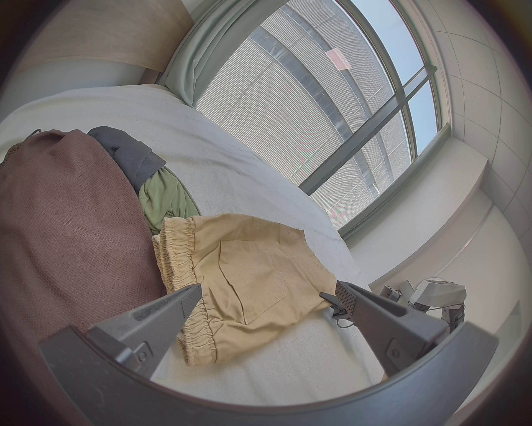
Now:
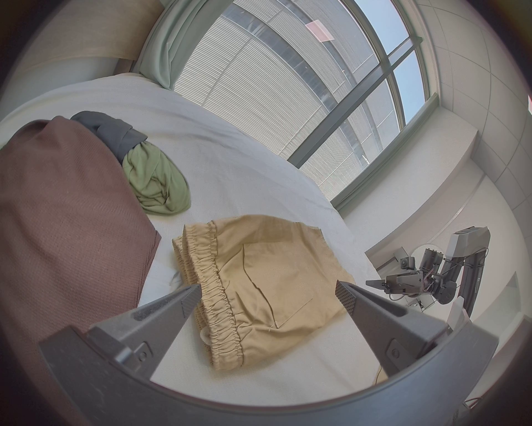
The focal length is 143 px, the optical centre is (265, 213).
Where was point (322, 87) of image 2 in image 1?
[337, 114]
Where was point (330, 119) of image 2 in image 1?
[344, 148]
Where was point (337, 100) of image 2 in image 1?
[352, 129]
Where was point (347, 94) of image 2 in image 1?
[362, 124]
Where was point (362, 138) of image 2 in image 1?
[374, 167]
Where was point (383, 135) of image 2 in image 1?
[395, 165]
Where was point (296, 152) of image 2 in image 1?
[309, 178]
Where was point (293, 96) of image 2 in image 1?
[309, 123]
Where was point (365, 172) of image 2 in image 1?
[375, 202]
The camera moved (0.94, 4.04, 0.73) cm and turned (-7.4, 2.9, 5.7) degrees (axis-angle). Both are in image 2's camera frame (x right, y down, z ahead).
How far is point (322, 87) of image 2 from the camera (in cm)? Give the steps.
Same point in image 1: (337, 114)
Lens distortion: too large to triangulate
Estimated depth ≈ 100.1 cm
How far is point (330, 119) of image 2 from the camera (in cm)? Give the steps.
Same point in image 1: (344, 148)
Lens distortion: too large to triangulate
Estimated depth ≈ 120.2 cm
